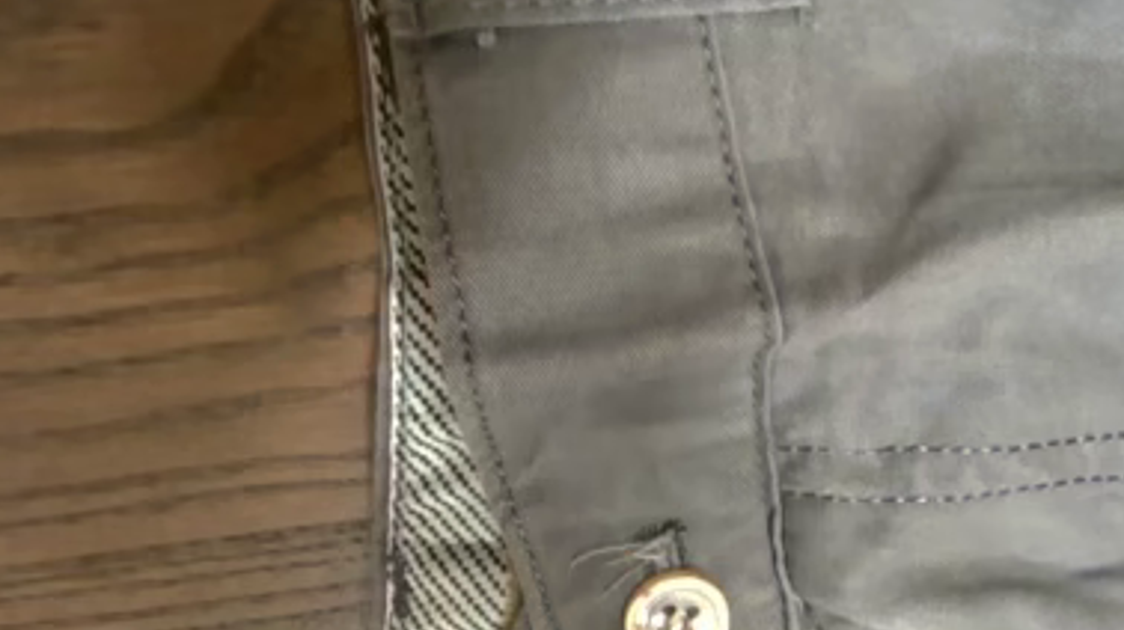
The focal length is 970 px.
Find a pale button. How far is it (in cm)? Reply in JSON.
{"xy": [679, 610], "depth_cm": 14.9}
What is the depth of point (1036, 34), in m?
0.13
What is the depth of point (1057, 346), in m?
0.14
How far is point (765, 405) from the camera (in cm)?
14.0
